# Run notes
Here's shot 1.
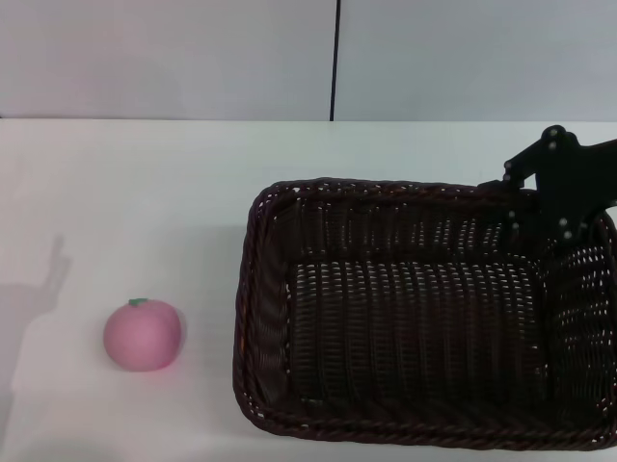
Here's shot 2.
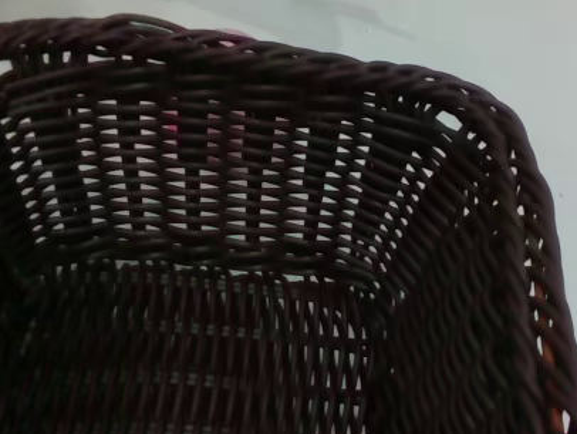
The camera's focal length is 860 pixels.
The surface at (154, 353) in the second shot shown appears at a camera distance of 35.3 centimetres.
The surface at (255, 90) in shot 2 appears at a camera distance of 33.8 centimetres.
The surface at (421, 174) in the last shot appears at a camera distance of 36.1 centimetres.
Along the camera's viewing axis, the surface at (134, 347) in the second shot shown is 35.4 centimetres out.
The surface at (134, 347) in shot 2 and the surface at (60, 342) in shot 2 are 2.8 centimetres apart.
